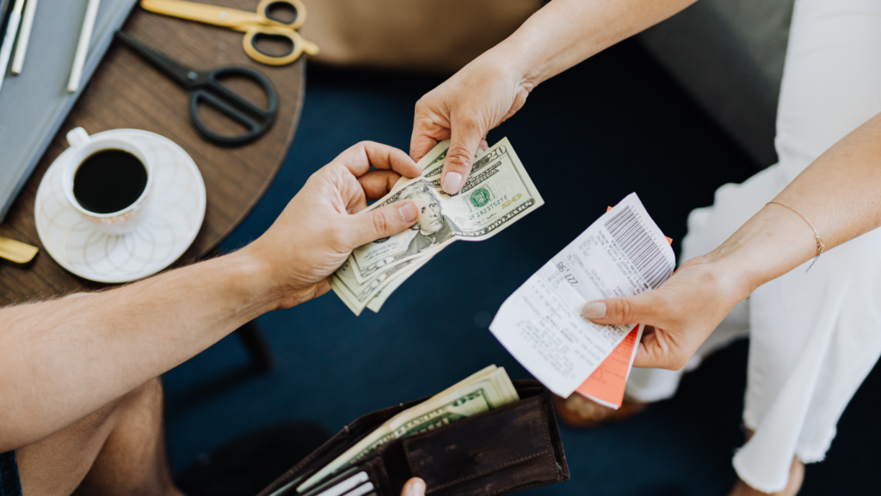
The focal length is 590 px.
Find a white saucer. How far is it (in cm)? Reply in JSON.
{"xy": [138, 244], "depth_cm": 51.8}
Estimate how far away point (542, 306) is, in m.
0.498
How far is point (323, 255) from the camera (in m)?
0.491
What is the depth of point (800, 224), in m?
0.500
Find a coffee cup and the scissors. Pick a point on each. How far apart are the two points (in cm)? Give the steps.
Coffee cup: at (107, 180), depth ~ 48.9 cm
Scissors: at (215, 95), depth ~ 56.5 cm
Difference across the image ~ 10.9 cm
Depth difference = 56.5 - 48.9 = 7.6 cm
Total distance = sqrt(difference across the image**2 + depth difference**2) = sqrt(10.9**2 + 7.6**2) = 13.3 cm
